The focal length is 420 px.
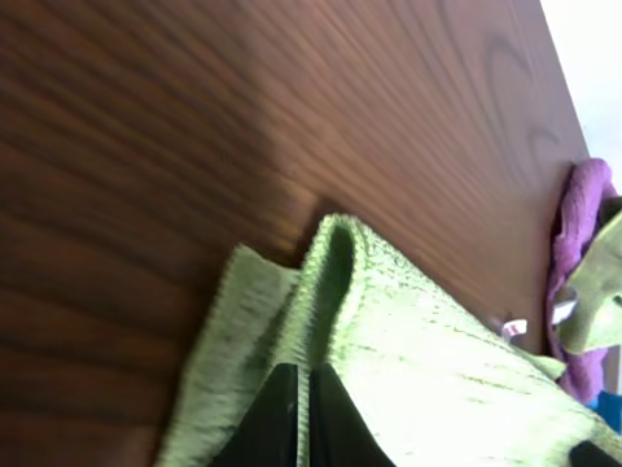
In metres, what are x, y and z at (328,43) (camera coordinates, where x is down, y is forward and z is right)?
(-0.062, 0.138, 0.006)

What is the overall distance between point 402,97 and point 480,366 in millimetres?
133

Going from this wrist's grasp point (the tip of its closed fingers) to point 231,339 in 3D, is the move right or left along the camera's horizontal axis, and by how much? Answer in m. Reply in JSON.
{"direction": "left", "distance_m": 0.018}

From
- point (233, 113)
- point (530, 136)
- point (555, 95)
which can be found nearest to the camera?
point (233, 113)

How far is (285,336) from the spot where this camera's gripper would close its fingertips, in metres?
0.031

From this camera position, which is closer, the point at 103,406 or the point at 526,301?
the point at 103,406

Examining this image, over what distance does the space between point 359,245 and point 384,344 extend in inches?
1.55

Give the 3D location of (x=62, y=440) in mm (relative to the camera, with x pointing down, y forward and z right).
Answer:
(41, 82, -50)

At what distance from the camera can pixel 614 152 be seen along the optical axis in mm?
538

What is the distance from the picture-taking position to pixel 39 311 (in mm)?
78

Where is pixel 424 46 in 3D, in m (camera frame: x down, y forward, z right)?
(-0.084, 0.188, 0.051)

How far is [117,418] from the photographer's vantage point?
0.091 metres

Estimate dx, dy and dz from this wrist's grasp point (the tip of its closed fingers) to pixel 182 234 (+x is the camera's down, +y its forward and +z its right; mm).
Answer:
(-34, 5, -28)

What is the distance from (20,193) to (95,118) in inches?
0.81

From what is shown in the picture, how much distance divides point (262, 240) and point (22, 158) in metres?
0.062

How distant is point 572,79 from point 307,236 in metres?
0.415

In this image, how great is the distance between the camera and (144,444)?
0.314 feet

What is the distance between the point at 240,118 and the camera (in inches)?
4.41

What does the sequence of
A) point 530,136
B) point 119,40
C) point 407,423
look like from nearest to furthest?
point 119,40 → point 407,423 → point 530,136

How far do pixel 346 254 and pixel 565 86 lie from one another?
1.263ft

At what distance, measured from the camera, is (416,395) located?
0.581 ft

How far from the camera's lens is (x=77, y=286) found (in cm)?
8.3

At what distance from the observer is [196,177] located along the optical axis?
0.103 meters

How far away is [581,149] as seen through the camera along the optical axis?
0.493 metres

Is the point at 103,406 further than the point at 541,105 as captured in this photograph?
No

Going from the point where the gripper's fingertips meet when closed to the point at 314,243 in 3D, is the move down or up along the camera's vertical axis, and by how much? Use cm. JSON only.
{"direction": "up", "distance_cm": 3.1}

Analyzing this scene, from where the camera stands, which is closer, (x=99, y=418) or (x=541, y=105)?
(x=99, y=418)
